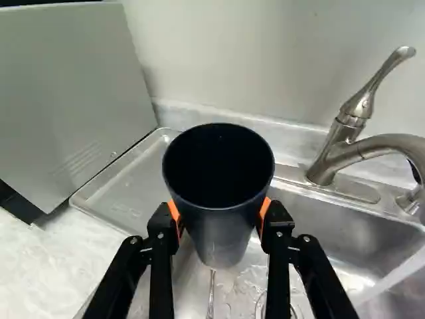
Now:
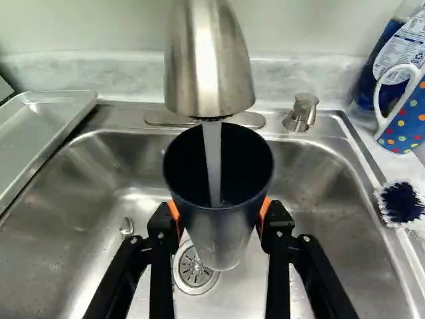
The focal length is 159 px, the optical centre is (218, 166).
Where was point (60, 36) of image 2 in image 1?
[209, 96]
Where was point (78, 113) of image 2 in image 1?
hidden
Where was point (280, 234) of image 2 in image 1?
on the gripper
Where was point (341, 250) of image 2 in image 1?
out of view
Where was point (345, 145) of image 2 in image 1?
out of view
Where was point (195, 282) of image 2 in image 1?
out of view
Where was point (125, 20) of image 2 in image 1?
[268, 96]
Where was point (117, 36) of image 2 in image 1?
[254, 104]
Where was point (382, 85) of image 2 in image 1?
out of view
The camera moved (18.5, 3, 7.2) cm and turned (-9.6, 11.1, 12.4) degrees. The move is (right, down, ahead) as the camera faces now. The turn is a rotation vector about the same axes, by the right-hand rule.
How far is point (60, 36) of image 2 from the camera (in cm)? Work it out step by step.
In image 1: (209, 96)
Lens distortion: too large to triangulate
Estimated depth ≈ 32.7 cm
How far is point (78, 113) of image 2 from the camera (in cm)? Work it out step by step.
In image 1: hidden, so can't triangulate
Estimated depth ≈ 32.1 cm
